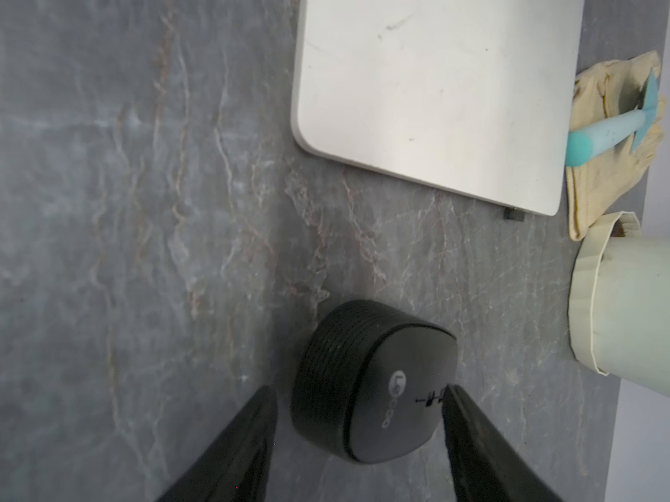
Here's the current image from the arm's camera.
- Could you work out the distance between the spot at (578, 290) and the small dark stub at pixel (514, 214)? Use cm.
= 13.4
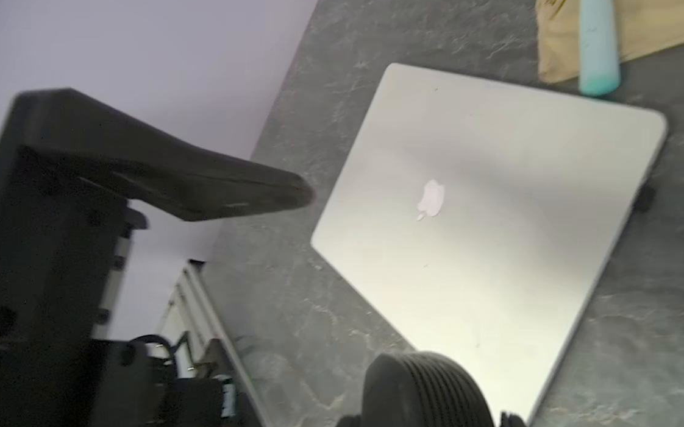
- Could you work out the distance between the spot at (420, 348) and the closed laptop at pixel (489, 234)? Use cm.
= 10.0
